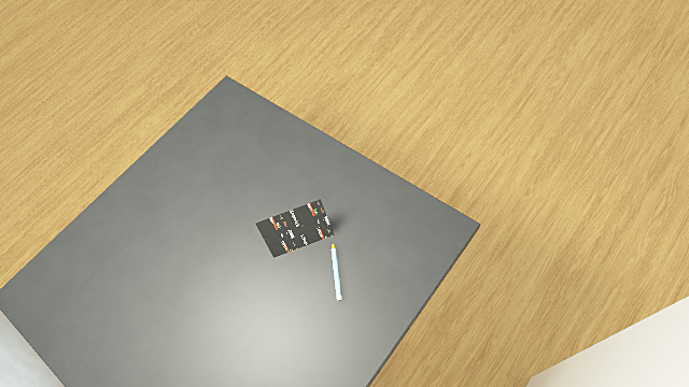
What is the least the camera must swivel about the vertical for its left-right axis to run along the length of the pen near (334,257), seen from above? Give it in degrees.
83°.

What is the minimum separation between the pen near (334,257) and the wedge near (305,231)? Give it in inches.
0.7 in.

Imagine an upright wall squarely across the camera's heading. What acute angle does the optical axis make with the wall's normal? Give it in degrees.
61°.

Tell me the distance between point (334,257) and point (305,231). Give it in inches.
3.1 in.

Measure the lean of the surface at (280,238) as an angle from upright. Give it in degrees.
19°.

